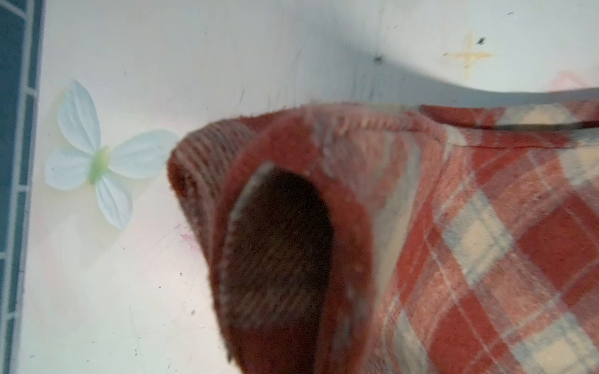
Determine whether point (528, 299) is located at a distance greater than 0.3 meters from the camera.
No
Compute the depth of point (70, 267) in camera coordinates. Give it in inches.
Around 9.2 inches
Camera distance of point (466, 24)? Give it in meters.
Around 0.198 meters
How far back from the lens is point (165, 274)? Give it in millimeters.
Around 222 millimeters
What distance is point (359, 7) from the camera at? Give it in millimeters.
Around 208 millimeters
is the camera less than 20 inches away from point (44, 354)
Yes
